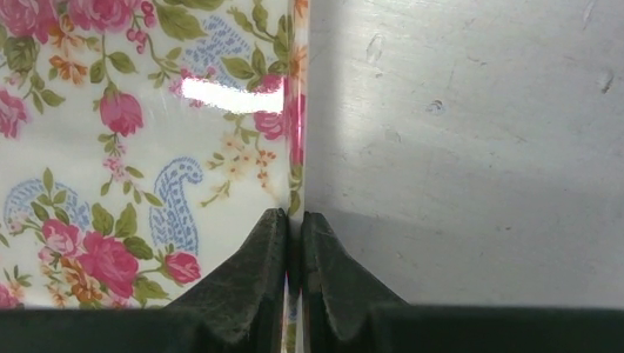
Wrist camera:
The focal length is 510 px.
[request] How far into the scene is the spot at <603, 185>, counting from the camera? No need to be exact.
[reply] 12 centimeters
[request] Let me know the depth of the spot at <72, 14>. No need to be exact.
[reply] 15 centimeters
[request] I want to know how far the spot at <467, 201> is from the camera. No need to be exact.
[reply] 14 centimeters
